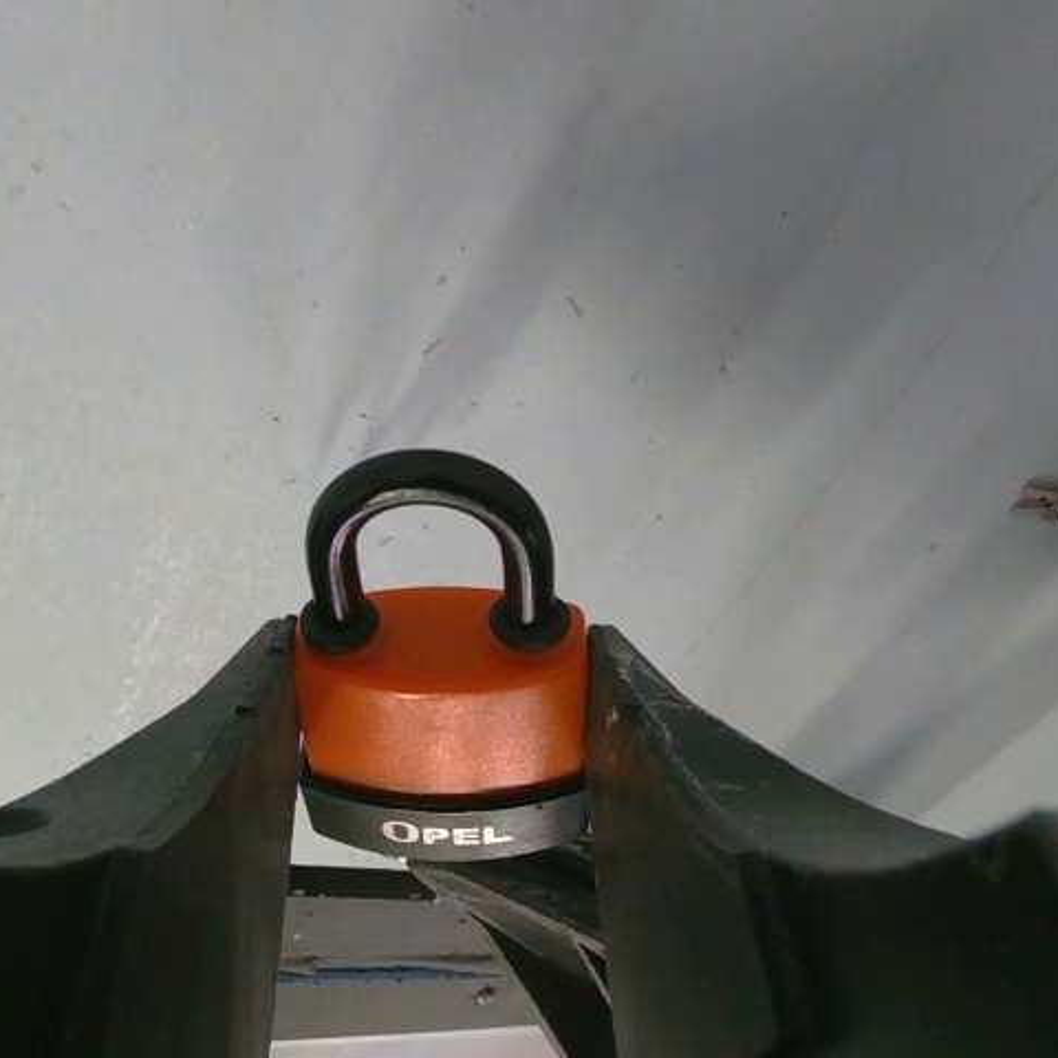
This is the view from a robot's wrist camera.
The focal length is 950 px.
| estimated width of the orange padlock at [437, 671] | 4.1 cm |
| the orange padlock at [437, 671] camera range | 13.1 cm |
